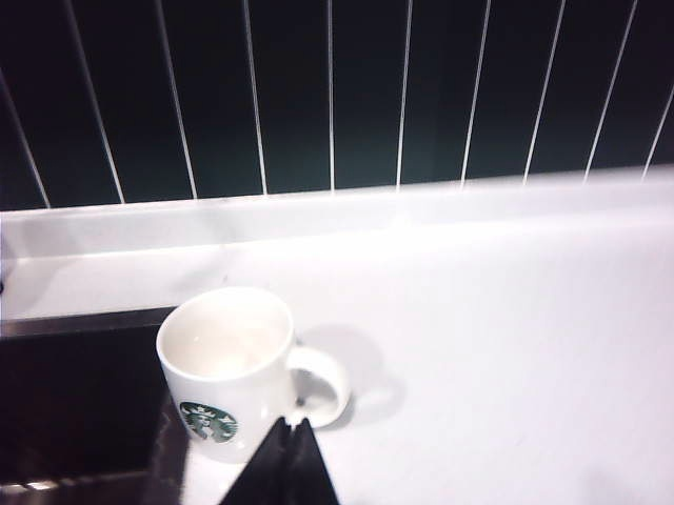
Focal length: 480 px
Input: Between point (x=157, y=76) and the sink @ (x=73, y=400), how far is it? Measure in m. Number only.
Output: 0.327
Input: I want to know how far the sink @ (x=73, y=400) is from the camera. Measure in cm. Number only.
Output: 47.1
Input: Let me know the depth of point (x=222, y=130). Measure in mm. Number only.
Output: 503
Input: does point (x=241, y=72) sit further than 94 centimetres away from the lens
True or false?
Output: False
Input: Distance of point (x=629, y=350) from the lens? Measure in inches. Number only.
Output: 16.2
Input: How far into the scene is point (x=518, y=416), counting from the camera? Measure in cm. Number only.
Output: 35.7
